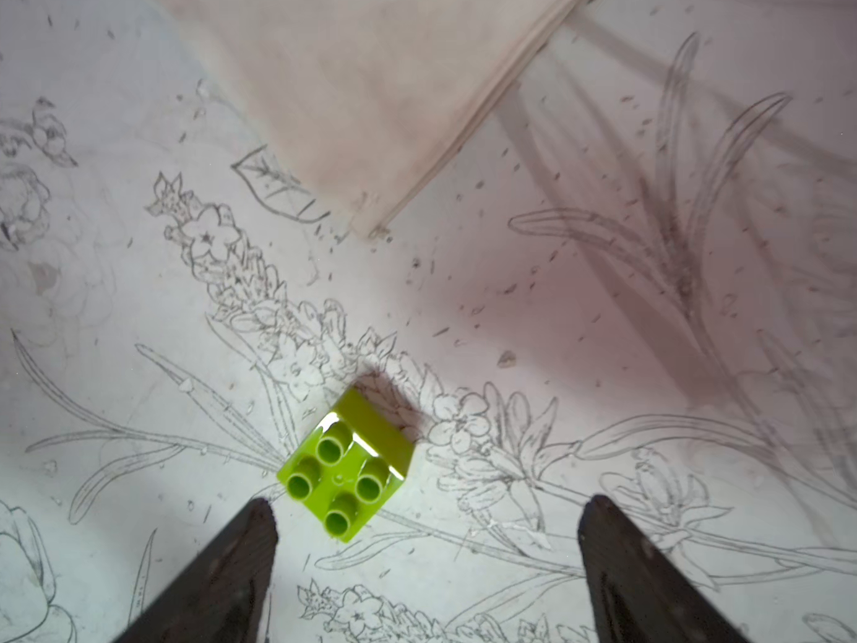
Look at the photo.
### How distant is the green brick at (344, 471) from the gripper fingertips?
Around 4.6 cm

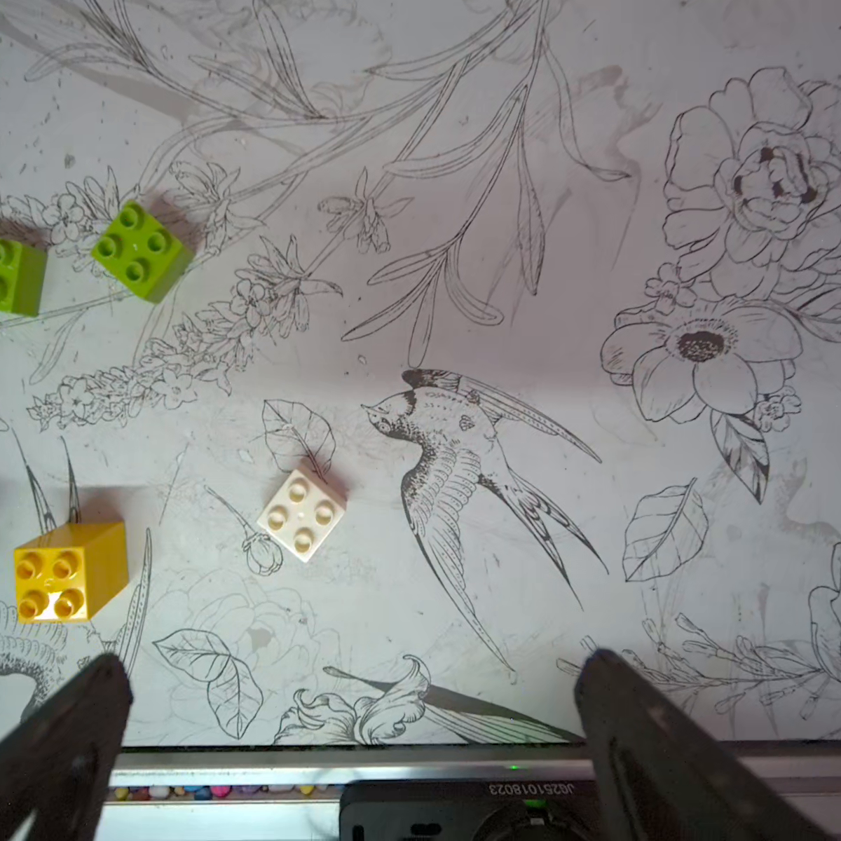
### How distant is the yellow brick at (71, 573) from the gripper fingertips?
Around 16.6 cm

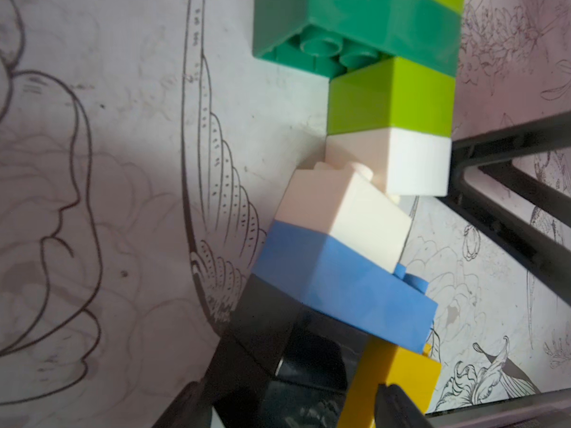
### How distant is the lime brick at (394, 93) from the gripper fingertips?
Around 9.1 cm

